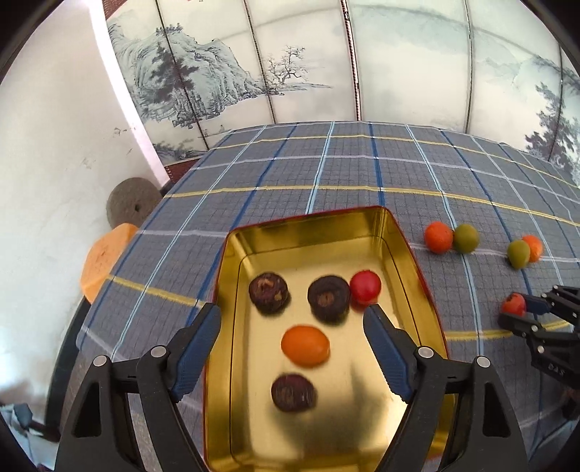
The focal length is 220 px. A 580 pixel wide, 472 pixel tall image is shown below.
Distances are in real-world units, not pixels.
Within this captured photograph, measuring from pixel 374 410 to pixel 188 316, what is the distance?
21.7cm

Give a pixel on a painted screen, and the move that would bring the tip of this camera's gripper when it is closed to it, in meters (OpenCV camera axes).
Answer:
[290,61], offset (-0.003, -0.862, 0.620)

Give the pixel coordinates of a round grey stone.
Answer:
(132, 200)

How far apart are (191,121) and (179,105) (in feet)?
0.459

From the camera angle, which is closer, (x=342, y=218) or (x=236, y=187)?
(x=342, y=218)

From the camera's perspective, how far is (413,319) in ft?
0.585

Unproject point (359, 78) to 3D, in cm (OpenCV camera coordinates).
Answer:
(26.7, -64.8, 65.7)

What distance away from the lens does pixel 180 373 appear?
59mm

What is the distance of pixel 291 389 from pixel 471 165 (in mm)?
502

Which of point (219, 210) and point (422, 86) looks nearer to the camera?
point (219, 210)

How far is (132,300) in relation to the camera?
260 millimetres

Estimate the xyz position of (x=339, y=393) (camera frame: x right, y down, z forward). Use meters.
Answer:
(0.040, 0.123, 0.155)

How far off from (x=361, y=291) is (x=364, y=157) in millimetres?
300

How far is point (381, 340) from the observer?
0.082 meters

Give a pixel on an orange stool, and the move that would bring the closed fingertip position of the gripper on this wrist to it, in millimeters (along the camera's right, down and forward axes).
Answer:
[103, 260], offset (-697, 18, 481)

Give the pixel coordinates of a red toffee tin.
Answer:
(232, 261)

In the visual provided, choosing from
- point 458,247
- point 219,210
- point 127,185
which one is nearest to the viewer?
point 458,247

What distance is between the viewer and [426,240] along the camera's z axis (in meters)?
0.219

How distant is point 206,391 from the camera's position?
13.0 centimetres

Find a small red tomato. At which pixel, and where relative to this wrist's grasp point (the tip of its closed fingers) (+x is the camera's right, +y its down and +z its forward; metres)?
[365,286], offset (0.067, 0.002, 0.060)

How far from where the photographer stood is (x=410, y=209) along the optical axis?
0.910 feet

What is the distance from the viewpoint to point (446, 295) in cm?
18.9

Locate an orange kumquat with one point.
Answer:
(305, 345)
